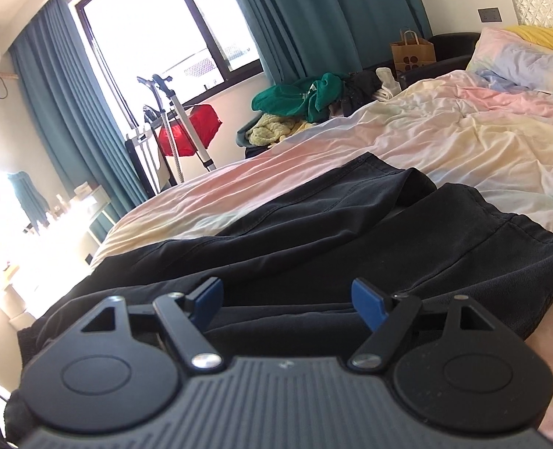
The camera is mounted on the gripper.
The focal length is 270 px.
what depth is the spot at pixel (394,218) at about 33.6cm
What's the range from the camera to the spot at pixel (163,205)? about 78.7cm
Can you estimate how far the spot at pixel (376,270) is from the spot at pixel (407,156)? about 31.6cm
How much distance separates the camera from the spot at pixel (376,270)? about 29.9cm
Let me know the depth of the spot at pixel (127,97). about 186.5cm
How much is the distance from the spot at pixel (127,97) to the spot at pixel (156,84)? about 94.8cm
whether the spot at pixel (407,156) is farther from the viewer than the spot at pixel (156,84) no
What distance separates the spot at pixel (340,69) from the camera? about 164.7cm
